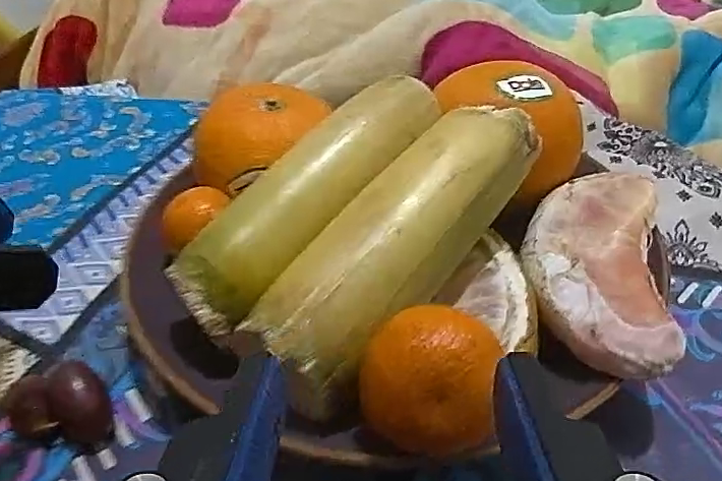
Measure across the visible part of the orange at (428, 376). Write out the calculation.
Real size ≈ 3.5 cm
Edges: (419, 453), (438, 305)
Size in pixels = √((438 - 419)² + (453 - 305)²) = 149 px
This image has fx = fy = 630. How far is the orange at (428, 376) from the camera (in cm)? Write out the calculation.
Distance = focal length × real size / size in pixels = 630 × 3.5 / 149 = 14.8 cm
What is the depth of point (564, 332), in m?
0.174
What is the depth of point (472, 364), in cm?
13.9
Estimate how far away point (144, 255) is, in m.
0.215
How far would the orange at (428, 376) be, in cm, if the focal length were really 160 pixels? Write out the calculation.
Distance = focal length × real size / size in pixels = 160 × 3.5 / 149 = 3.8 cm
